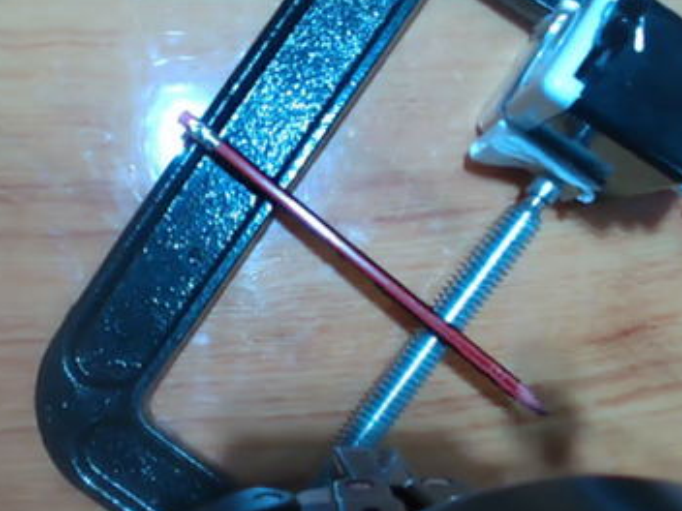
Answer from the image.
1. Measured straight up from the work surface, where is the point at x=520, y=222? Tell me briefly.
Its height is 2.5 cm.
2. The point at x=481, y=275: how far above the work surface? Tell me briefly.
Its height is 2.4 cm.
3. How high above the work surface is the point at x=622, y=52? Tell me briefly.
It's 8.5 cm up.
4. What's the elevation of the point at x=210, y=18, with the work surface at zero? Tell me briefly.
Its height is 0.0 cm.
